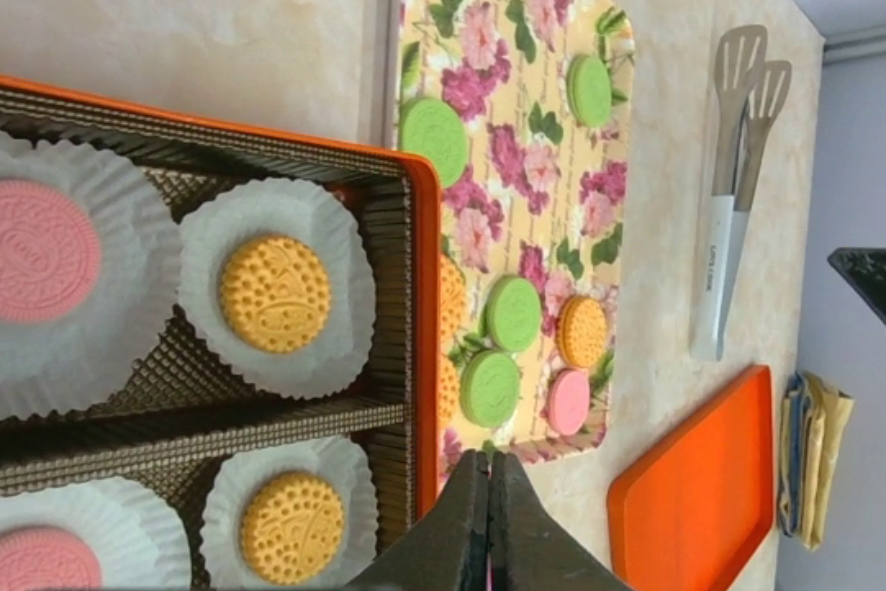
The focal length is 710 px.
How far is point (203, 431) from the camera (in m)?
0.24
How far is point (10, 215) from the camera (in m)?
0.21
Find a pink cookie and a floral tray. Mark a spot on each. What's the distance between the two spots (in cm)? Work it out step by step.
Pink cookie: pixel (17, 236), depth ≈ 21.7 cm
Floral tray: pixel (495, 36), depth ≈ 39.4 cm
Difference in the image plane ≈ 21.0 cm
Depth difference = 39.4 - 21.7 = 17.7 cm
Straight-line distance = √(difference in the image plane² + depth difference²) = √(21.0² + 17.7²) = 27.5 cm
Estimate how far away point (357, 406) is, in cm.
30.0
